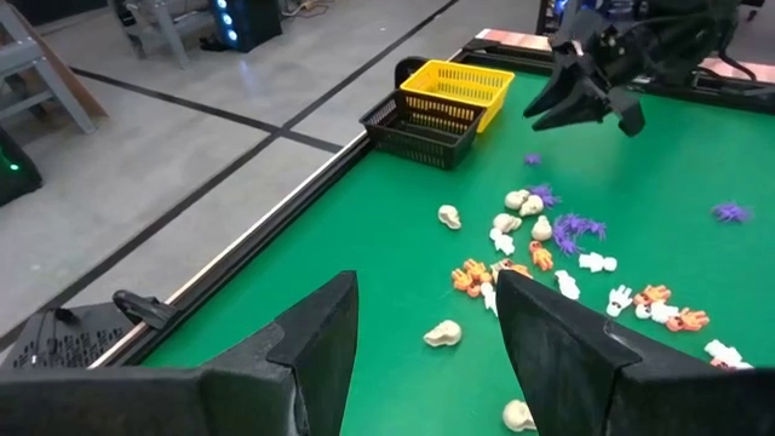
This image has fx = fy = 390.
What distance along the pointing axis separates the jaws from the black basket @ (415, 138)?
About 17.0 in, forward only.
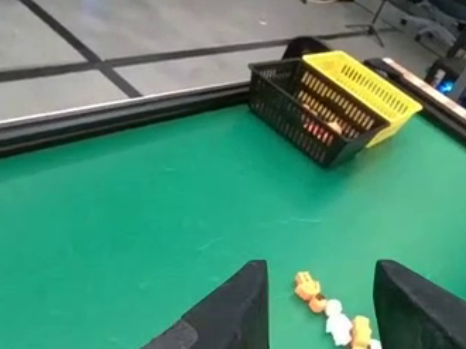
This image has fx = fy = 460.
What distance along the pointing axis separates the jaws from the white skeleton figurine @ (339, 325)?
About 8.1 in, forward only.
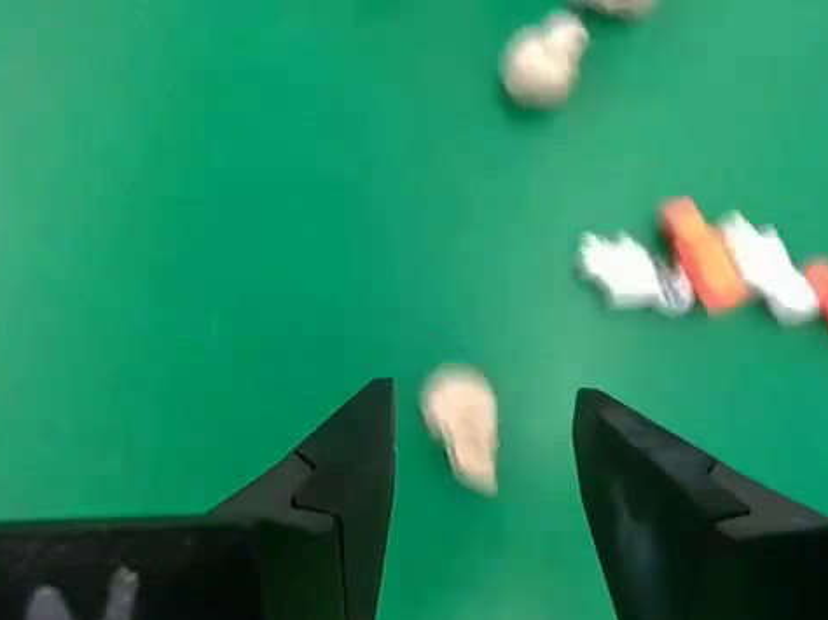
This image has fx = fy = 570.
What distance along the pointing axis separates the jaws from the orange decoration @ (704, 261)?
About 3.9 in, forward only.
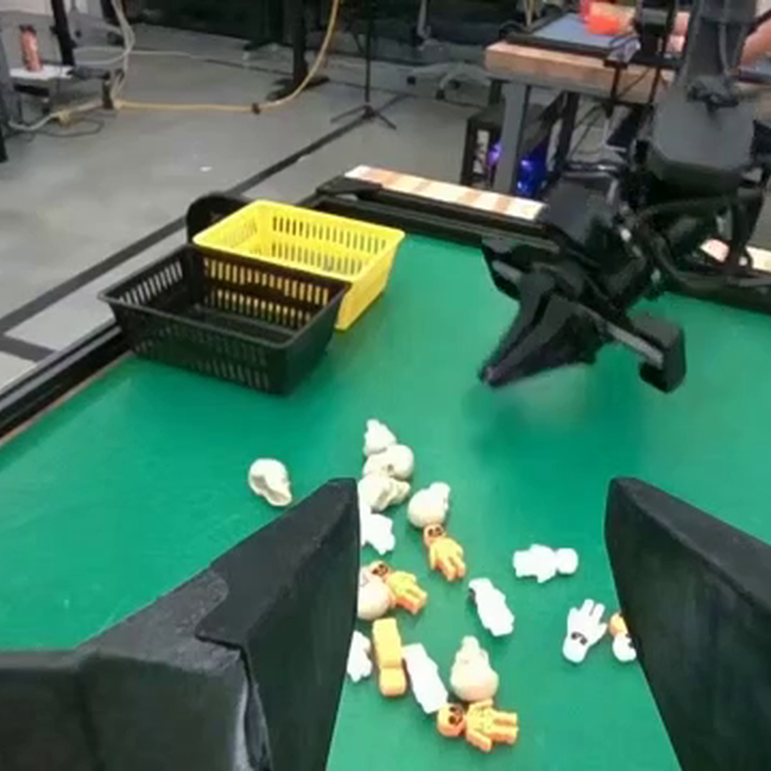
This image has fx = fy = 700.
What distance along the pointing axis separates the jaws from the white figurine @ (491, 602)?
About 7.9 in, forward only.
